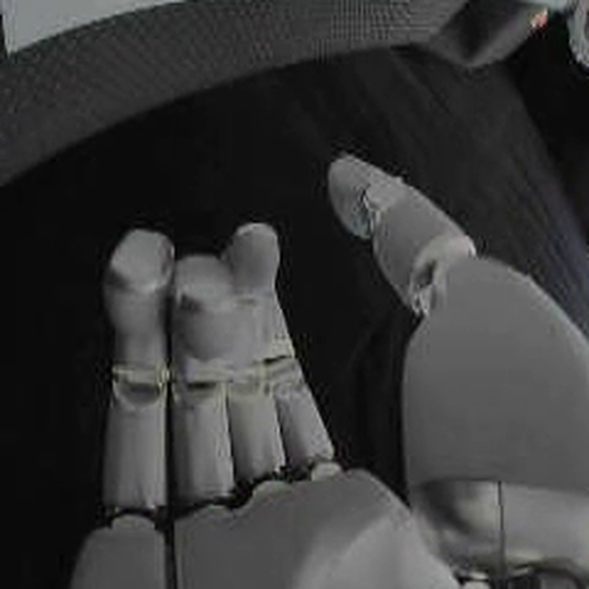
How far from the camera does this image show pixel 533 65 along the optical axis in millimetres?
1963

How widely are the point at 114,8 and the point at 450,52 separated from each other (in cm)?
151.5

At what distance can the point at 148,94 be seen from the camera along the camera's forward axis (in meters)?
0.254

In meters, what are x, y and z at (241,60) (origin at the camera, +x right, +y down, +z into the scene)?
(-0.059, -0.192, 0.309)

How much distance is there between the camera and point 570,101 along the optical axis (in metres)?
1.941

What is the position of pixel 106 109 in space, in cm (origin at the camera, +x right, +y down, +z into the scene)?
(-15.3, -11.6, 23.0)

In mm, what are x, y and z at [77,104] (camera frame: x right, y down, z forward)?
(-162, -108, 201)

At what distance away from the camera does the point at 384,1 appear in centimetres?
38.2

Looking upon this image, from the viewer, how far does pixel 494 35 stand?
109.1 cm

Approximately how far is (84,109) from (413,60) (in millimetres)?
1481

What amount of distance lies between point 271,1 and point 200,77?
0.286 ft

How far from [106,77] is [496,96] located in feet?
7.582

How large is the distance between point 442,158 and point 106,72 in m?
1.297

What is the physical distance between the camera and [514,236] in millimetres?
1452

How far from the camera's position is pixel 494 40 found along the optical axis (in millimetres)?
1106

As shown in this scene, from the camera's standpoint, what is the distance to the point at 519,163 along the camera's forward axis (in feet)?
5.603

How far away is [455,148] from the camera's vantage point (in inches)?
50.94
